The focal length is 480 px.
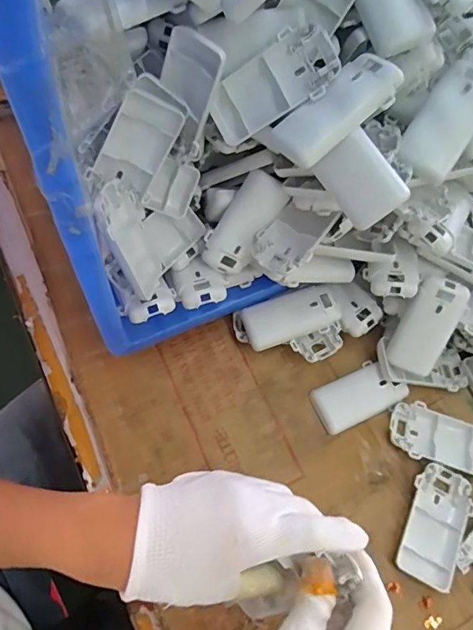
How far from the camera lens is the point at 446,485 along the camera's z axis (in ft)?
1.480

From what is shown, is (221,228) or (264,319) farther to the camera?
(264,319)

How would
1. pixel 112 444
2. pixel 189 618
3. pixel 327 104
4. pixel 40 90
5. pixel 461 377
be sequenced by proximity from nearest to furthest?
pixel 40 90 → pixel 327 104 → pixel 189 618 → pixel 112 444 → pixel 461 377

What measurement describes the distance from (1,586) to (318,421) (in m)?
0.329

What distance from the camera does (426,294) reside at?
0.440m

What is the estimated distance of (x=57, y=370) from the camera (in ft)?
1.493

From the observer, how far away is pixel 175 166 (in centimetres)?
38.6

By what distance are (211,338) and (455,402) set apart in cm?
25.2

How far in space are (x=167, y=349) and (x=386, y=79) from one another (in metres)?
0.303

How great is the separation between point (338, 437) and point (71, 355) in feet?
0.872

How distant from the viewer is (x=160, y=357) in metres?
0.473

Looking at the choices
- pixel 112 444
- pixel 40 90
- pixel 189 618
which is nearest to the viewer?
pixel 40 90

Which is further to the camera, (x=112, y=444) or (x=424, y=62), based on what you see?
(x=112, y=444)

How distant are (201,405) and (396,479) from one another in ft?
0.621

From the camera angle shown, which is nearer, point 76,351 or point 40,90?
point 40,90

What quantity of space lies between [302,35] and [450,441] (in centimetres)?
37.6

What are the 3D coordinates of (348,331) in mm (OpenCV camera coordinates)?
(110, 15, 480)

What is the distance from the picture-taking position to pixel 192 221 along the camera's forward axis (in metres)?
0.424

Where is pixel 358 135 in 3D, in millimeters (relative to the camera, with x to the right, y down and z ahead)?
(83, -124, 326)

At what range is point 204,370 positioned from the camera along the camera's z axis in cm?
47.4

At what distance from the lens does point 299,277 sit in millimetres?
427

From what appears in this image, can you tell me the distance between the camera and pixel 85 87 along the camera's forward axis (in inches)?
8.79

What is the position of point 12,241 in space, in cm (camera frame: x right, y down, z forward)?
(-24.0, -7.9, 49.8)
